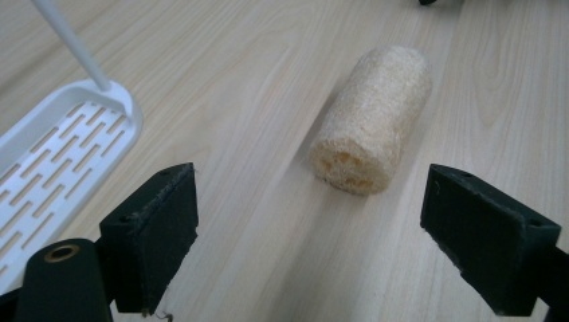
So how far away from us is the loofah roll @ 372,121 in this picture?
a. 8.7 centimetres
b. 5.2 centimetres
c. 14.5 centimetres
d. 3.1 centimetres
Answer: c
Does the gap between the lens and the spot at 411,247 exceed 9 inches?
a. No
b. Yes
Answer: a
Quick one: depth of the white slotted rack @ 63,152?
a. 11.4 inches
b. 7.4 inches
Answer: b
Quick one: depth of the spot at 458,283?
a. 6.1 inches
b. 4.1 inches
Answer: a
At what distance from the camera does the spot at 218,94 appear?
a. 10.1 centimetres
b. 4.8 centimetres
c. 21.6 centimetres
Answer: c
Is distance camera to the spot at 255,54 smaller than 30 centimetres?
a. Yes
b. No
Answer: a
